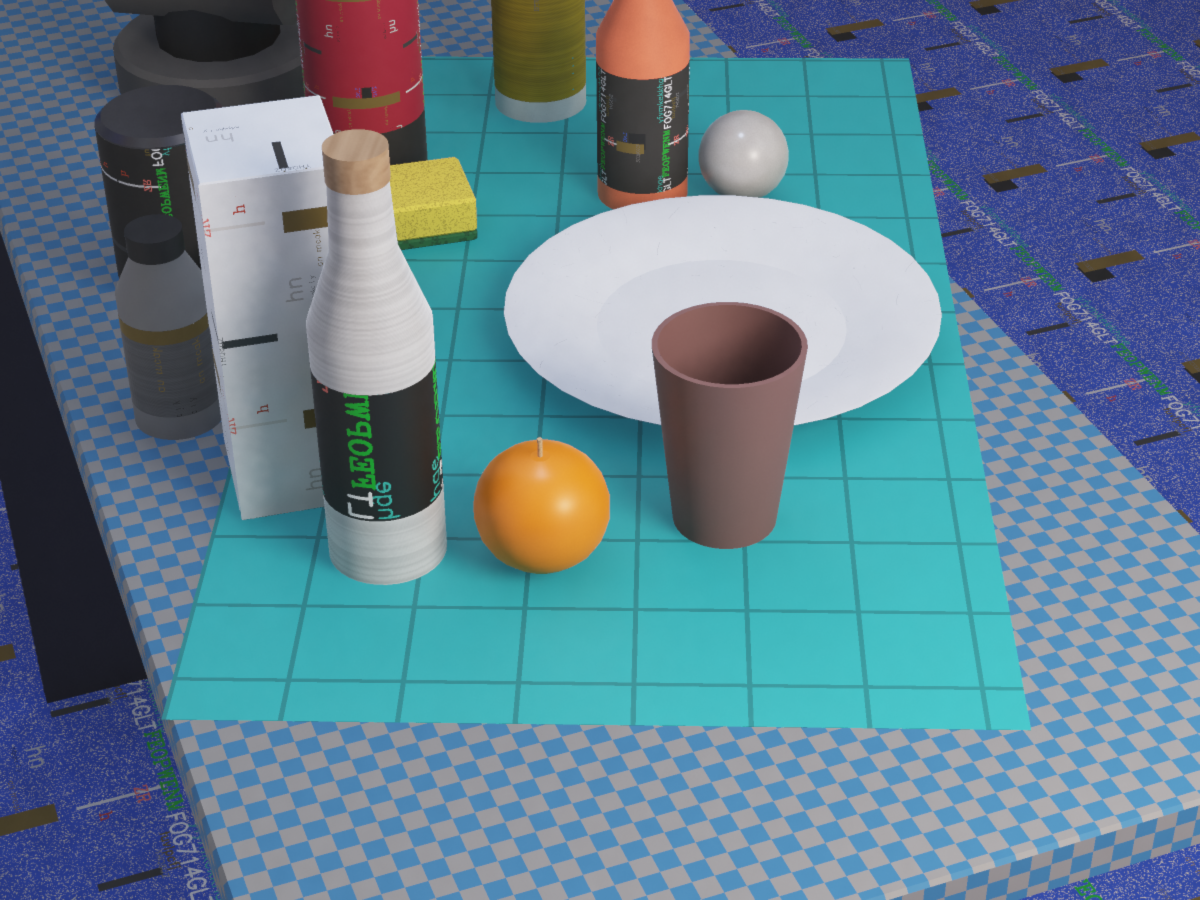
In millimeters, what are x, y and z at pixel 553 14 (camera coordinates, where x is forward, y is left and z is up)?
(1479, 30, 284)

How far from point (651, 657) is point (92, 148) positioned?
0.627 m

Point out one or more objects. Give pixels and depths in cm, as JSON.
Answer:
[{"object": "bottle", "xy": [166, 332], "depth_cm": 119.2}, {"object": "box", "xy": [262, 287], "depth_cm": 109.7}]

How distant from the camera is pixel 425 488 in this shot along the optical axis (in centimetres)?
110.9

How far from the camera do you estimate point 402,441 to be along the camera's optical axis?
1083 mm

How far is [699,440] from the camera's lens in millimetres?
1106

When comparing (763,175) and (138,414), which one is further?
(763,175)

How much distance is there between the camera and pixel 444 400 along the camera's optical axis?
1.260 m

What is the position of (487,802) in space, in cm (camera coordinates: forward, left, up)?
(100.7, 5.0, -15.7)

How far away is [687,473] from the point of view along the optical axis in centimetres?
112.6

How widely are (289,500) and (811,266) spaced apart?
368 mm

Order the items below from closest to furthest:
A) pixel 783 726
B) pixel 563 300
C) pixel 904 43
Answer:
pixel 783 726 < pixel 563 300 < pixel 904 43

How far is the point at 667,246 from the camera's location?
137.5 centimetres

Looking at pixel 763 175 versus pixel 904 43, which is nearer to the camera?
pixel 763 175

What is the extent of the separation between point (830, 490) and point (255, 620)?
0.307 m

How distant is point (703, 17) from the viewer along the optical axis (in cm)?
372.3

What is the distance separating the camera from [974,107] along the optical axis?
3459mm

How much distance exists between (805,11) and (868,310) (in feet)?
8.245
